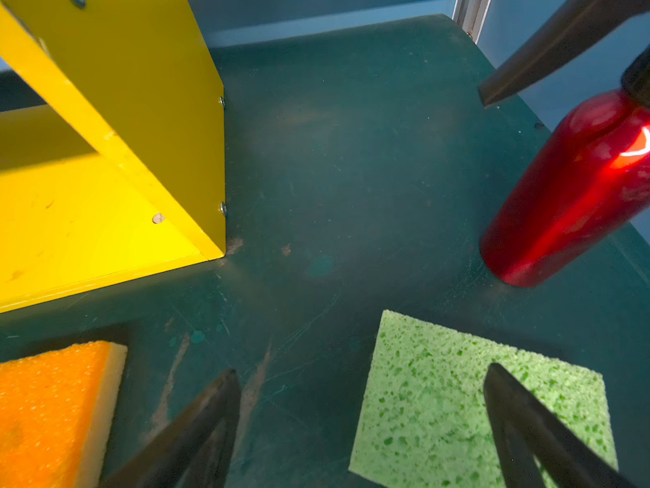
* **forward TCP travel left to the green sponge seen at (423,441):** 1 centimetre
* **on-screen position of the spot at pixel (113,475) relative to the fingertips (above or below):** below
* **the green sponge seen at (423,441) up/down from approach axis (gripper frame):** 6 centimetres down
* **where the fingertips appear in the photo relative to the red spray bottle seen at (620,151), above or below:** below
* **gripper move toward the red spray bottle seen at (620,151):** 10 centimetres to the right, then 6 centimetres up, then 4 centimetres forward
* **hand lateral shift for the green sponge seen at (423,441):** 3 centimetres to the right
